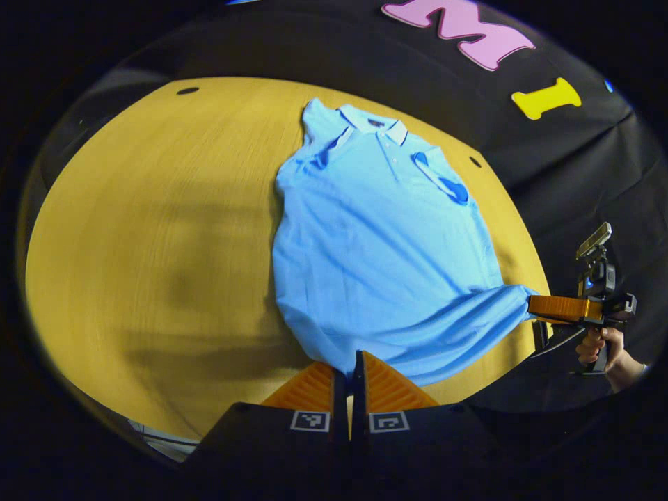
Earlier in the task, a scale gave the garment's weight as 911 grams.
Which one is more in the foreground, the light blue short-sleeved polo shirt at pixel <380, 243> or pixel <198, 348>?
Answer:
That's pixel <198, 348>.
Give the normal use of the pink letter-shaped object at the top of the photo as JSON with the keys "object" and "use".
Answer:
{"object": "pink letter M", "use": "decorating or spelling out words"}
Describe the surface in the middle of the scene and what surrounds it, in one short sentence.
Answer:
It is a yellowish wood-look table surrounded by black fabric.
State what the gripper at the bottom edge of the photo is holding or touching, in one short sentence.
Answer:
The gripper's jaws are at the bottom hem of a light blue polo shirt and appear to be touching it.
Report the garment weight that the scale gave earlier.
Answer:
911 grams
